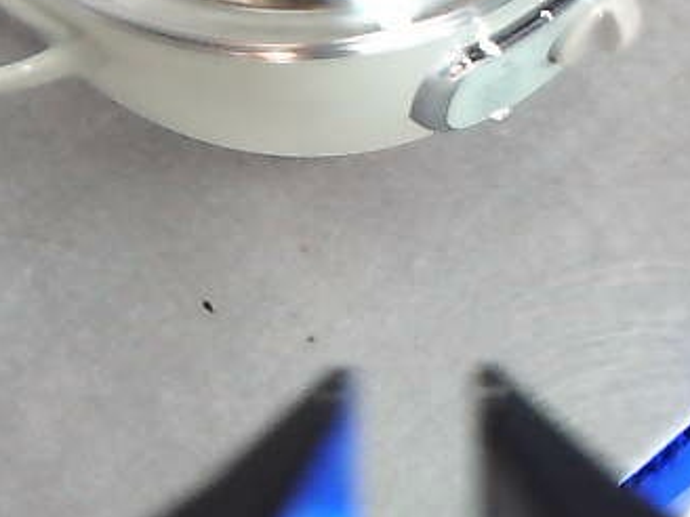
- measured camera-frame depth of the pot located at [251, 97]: 10.8 inches
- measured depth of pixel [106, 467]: 14.9 inches
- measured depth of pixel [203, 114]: 12.0 inches
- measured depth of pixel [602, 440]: 14.6 inches
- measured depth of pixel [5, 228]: 15.3 inches
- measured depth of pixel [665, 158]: 15.0 inches
